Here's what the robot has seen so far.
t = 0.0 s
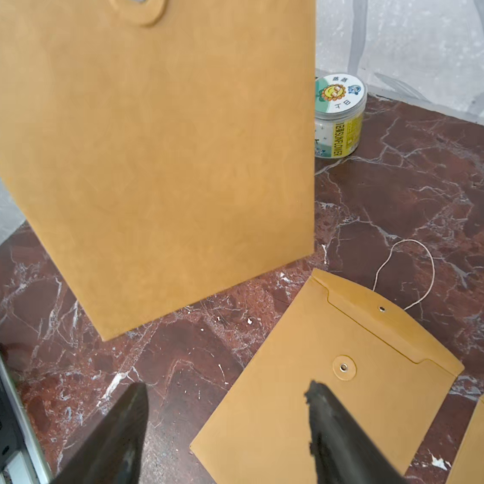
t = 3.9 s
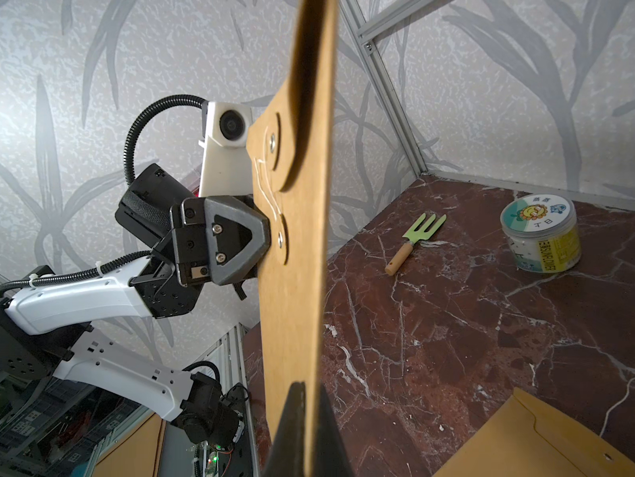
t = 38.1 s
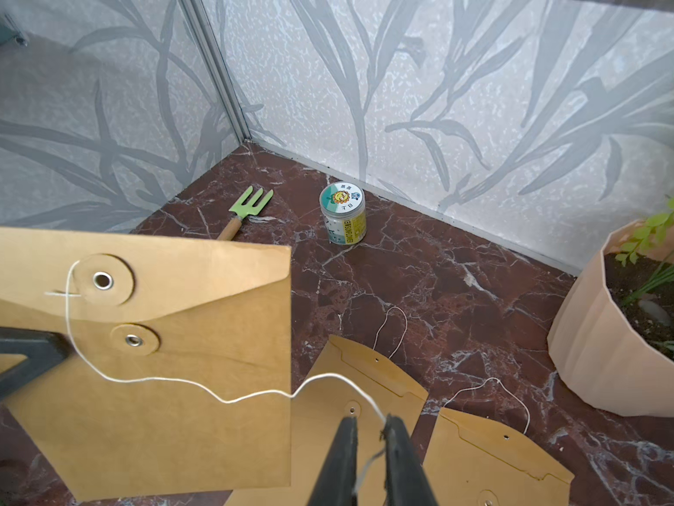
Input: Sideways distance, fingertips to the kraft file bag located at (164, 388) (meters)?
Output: left: 0.132 m
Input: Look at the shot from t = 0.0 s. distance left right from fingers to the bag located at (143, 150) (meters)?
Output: left: 0.043 m
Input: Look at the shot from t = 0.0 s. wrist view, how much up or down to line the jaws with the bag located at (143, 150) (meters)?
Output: up: 0.056 m
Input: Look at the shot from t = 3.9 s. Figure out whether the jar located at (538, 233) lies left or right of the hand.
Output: right
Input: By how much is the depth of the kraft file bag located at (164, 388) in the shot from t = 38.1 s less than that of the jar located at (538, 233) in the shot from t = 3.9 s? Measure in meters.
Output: 0.187 m
